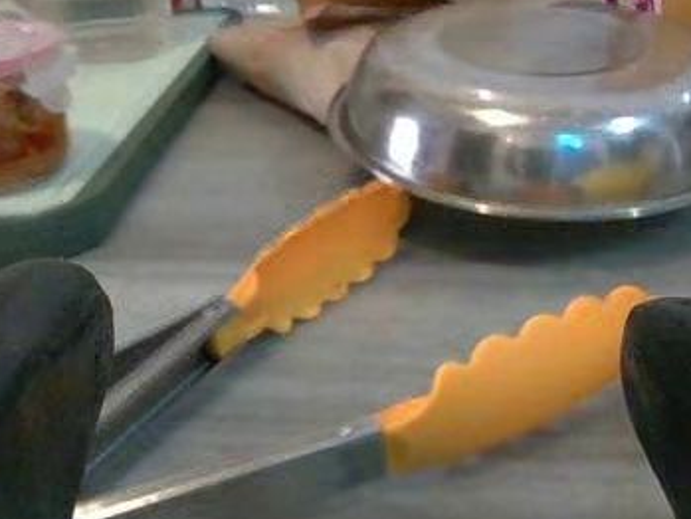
Relative to the camera, pixel (x=594, y=103) sits at a depth of 29.8 cm.
The camera's distance to pixel (x=652, y=44) comes out to 34.0 cm.
Along the camera's viewing axis, pixel (x=109, y=2) is 51.9 cm out.
By my estimate, pixel (x=278, y=175) is 38.6 cm from the camera.
